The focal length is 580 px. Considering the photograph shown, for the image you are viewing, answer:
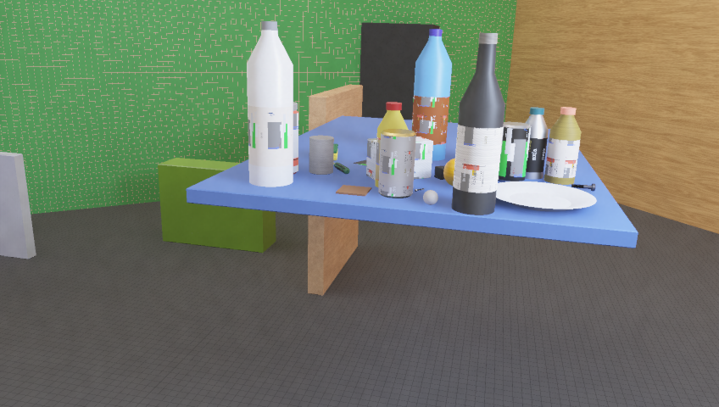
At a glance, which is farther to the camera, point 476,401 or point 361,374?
point 361,374

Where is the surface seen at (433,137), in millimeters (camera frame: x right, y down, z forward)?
(181, -160, 1410)

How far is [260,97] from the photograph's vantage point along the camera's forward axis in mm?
1088

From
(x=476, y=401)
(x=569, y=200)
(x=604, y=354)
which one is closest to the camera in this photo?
(x=569, y=200)

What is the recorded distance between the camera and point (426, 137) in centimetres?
141.0

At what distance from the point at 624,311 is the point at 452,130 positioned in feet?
3.838

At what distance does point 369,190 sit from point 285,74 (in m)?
0.272

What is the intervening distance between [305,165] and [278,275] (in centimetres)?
141.8

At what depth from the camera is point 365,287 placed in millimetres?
2572

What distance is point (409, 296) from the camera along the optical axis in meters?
2.493

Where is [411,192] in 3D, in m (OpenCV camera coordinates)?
(0.099, -0.020, 1.093)

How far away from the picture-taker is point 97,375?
185.5 centimetres

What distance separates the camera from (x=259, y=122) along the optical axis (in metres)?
1.102

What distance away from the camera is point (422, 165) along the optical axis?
4.044ft

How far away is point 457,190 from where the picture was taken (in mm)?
1003

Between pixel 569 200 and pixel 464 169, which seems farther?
pixel 569 200

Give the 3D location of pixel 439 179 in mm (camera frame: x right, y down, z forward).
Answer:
(172, -52, 1240)

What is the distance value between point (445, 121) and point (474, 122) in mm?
467

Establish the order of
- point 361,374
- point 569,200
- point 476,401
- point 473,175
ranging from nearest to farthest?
point 473,175, point 569,200, point 476,401, point 361,374

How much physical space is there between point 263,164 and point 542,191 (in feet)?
1.806

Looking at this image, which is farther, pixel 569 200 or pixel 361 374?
pixel 361 374

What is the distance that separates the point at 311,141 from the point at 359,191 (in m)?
0.195

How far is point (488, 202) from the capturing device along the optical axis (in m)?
0.993
